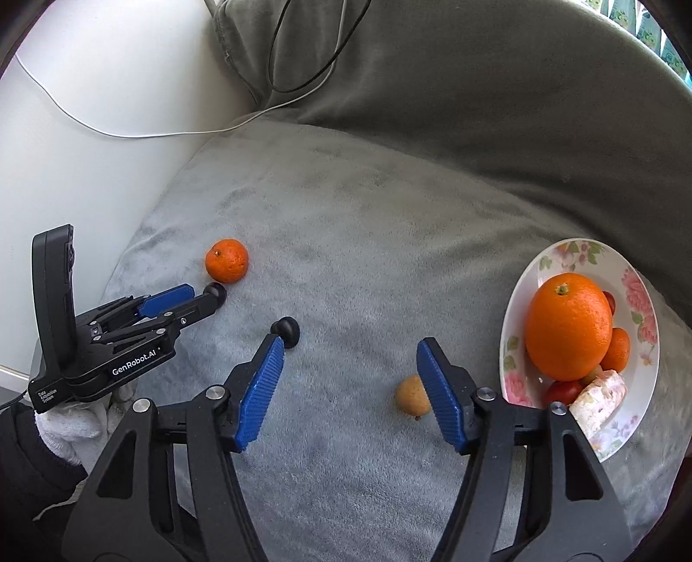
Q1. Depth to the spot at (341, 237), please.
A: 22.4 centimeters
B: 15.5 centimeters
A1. A

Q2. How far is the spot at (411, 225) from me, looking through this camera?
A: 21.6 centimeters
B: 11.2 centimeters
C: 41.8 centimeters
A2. A

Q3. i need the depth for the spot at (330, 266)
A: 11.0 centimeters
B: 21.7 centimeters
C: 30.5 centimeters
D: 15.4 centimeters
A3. B

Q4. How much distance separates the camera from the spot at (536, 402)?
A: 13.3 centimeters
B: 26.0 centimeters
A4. A

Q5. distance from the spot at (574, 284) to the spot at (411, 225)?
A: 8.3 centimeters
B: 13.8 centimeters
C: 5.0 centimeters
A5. B

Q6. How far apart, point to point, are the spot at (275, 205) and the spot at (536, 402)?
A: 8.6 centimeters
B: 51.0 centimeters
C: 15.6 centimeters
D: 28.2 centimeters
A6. D

